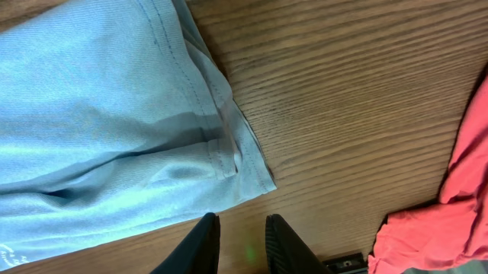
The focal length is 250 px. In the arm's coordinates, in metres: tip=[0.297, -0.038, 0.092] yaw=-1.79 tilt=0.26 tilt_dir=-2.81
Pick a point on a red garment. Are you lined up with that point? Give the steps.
Red garment: pixel (432, 238)
Going straight down, the gripper lands at: (223, 101)
Offset right in the image ≈ 0.252 m
Offset up in the image ≈ -0.204 m
Image right, in the arm's axes = (cos(yaw), sin(yaw)) = (cos(-1.79), sin(-1.79)) = (-0.217, -0.976)
Image up, in the arm's axes = (-sin(yaw), cos(yaw)) = (0.976, -0.217)
Move = offset right × image right + offset up × image up = 0.252 × (-0.217, -0.976) + (-0.204) × (0.976, -0.217) = (-0.254, -0.202) m
Goal = tip + move = (0.297, -0.038) + (-0.254, -0.202) = (0.043, -0.240) m
Length of the move = √((-0.254)² + (-0.202)²) = 0.325 m
Lined up (within 0.02 m)? 0.325 ≥ 0.02, so no
